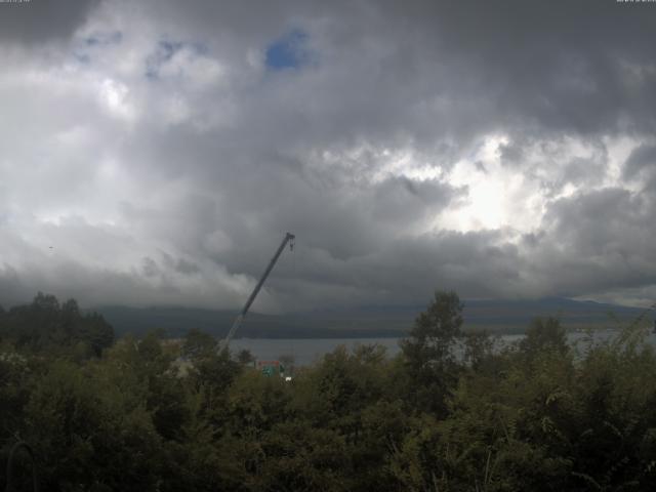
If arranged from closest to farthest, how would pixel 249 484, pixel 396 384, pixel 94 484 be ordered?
pixel 94 484 < pixel 249 484 < pixel 396 384

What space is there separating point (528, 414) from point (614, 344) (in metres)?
2.10

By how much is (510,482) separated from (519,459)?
352 mm

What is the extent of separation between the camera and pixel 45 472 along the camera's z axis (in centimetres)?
987

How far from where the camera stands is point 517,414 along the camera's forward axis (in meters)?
11.2

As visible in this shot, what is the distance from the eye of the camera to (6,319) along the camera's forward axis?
27.1 m

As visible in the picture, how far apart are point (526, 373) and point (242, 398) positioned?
7.08m

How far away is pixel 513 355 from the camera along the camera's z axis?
1562cm

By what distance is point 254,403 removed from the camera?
16.3 metres

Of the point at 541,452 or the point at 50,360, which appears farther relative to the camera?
the point at 50,360

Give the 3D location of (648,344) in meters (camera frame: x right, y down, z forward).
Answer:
(5.81, 1.79, 12.48)

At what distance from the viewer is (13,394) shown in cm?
1138

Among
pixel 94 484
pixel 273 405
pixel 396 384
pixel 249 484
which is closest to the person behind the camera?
pixel 94 484

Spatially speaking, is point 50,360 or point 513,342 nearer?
point 50,360

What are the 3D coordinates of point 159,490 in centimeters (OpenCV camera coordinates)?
(-276, 400, 1127)

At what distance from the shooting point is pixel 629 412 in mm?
10789

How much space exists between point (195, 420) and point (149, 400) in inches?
43.3

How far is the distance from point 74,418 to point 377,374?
9499mm

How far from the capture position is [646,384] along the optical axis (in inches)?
440

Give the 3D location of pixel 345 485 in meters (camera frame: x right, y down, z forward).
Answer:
(0.33, 4.39, 12.65)

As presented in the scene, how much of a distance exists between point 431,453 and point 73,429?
5.76 meters

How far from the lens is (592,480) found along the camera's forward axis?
10.0m

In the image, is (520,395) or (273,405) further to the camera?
(273,405)
